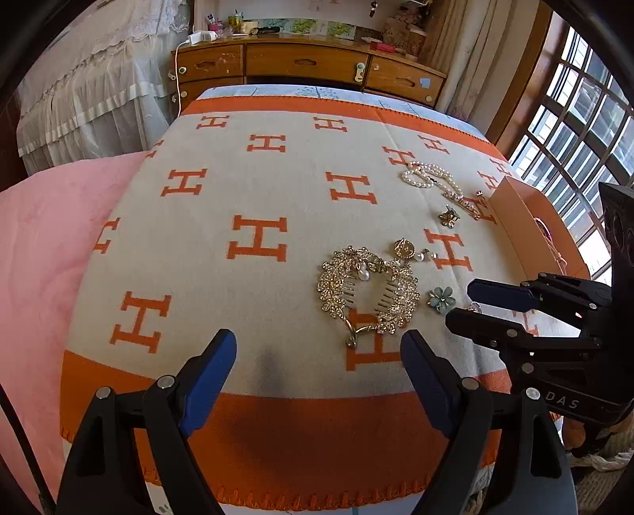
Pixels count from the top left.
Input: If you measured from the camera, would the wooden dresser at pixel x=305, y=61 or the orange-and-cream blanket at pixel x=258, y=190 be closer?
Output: the orange-and-cream blanket
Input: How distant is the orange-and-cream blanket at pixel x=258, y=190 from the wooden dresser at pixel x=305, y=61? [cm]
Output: 88.8 cm
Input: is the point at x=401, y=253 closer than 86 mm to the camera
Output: no
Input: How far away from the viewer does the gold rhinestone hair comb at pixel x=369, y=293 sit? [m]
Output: 0.174 m
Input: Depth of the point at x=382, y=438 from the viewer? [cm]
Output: 12.2 cm
